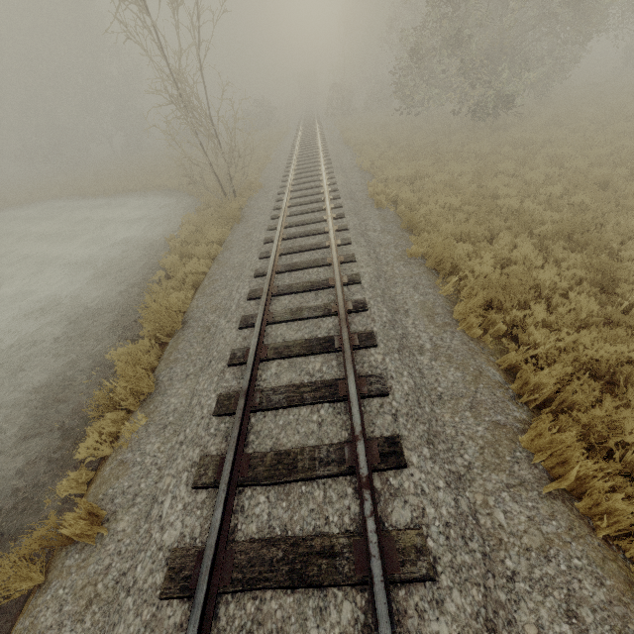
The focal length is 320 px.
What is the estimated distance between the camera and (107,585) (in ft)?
10.6

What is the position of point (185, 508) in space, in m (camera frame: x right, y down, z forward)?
(-1.48, 2.16, 3.57)

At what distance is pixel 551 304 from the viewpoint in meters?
6.22

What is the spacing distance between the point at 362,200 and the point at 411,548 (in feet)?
34.8

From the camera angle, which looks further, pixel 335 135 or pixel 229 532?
pixel 335 135

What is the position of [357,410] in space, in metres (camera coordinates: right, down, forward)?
(0.50, 1.17, 3.95)

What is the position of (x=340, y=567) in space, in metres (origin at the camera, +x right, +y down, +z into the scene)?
(0.21, 2.26, 2.87)

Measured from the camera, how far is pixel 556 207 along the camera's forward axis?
8656mm

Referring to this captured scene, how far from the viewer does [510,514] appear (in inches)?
124

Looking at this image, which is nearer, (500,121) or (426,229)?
(426,229)

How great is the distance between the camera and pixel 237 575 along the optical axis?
9.68ft

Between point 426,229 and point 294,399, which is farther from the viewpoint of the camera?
point 426,229

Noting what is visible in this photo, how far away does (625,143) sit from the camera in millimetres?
11719

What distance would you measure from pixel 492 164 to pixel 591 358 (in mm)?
10455

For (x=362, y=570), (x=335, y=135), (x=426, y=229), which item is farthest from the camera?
(x=335, y=135)

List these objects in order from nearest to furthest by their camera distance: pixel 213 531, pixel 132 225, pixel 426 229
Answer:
pixel 213 531 < pixel 426 229 < pixel 132 225

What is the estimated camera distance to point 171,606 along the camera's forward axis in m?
2.89

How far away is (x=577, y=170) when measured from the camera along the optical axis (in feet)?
34.8

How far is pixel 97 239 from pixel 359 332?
15618mm

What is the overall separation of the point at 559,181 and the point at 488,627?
1263 cm

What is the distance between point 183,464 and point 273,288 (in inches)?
156

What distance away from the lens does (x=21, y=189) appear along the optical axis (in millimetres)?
30641

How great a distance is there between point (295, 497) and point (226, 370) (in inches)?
96.2
